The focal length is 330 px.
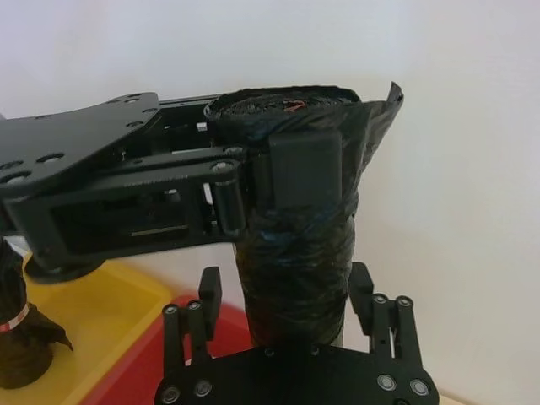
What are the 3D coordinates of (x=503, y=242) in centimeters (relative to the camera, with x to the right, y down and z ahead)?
(14.9, 2.6, 21.1)

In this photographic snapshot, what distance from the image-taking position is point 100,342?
0.359 metres

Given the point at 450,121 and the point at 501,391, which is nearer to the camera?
the point at 450,121

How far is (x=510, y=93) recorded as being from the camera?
0.178 meters

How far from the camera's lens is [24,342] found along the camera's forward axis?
0.294 metres

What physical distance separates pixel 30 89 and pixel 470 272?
1.365 feet

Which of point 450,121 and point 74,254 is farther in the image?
point 450,121

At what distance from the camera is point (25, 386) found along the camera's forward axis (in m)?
0.315

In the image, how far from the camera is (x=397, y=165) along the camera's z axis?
218 millimetres

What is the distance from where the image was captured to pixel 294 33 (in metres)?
0.207

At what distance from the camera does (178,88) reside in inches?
10.04

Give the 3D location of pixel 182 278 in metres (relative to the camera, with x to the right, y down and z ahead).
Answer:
(-0.097, 0.082, 0.360)

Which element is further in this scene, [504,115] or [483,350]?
[483,350]

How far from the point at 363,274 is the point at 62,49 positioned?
305 millimetres

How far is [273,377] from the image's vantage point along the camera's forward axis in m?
0.103

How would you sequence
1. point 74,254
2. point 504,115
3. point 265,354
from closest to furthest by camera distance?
point 74,254, point 265,354, point 504,115

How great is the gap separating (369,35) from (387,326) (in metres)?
0.160

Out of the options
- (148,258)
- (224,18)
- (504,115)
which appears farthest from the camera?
(148,258)

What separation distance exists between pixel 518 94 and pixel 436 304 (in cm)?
15.6

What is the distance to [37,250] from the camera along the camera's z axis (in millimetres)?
72

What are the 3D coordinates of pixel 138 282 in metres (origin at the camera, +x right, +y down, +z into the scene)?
(-0.144, 0.086, 0.358)

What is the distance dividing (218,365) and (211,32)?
0.209m

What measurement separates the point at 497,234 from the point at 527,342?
3.65 inches
